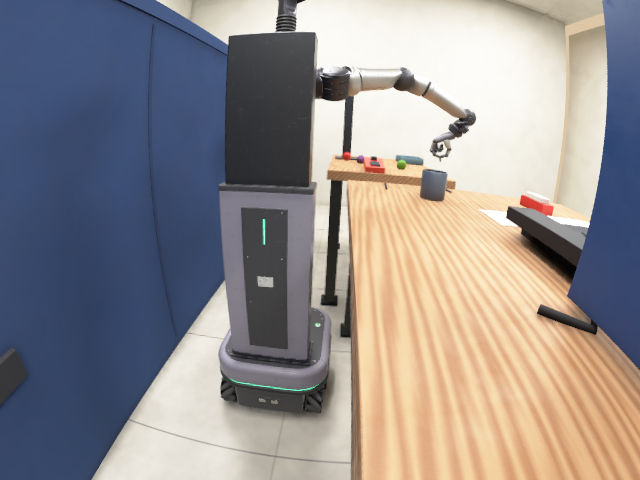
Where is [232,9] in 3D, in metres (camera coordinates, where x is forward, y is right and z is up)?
(3.181, -1.152, 3.036)

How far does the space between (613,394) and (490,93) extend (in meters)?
4.215

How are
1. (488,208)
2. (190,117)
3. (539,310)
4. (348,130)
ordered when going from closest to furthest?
(539,310), (488,208), (190,117), (348,130)

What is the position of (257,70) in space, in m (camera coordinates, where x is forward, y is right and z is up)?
(0.697, -0.159, 0.432)

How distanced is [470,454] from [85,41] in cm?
113.9

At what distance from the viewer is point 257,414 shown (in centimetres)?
102.2

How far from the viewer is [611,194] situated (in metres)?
0.291

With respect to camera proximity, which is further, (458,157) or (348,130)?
(458,157)

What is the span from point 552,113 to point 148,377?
5174mm

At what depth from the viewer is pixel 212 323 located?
1.545m

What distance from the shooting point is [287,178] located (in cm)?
79.2

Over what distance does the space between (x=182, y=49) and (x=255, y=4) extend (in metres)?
3.011

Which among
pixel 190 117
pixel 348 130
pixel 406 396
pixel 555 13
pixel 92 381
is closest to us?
pixel 406 396

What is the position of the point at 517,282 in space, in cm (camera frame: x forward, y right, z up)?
(47.2, 35.3, -7.6)

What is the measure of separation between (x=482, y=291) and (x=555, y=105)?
182.45 inches

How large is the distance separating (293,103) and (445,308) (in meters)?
0.595

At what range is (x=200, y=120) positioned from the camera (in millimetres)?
1429

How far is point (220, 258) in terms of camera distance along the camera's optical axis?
1909 millimetres

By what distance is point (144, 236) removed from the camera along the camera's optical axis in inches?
41.66

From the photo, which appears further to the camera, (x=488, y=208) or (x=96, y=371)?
(x=488, y=208)

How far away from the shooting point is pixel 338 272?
220.6 cm

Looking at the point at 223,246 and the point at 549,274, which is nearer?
the point at 549,274

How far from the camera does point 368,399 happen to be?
9.90 inches
